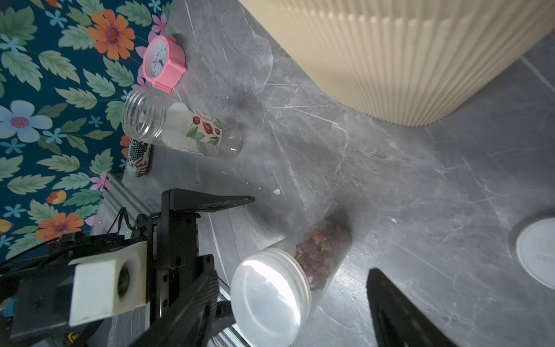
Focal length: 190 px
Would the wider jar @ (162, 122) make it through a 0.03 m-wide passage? no
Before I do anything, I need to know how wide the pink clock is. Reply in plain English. To grasp the pink clock, the gripper must open about 0.112 m.
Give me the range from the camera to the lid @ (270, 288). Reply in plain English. The lid @ (270, 288) lies at roughly 0.129 m from the camera.
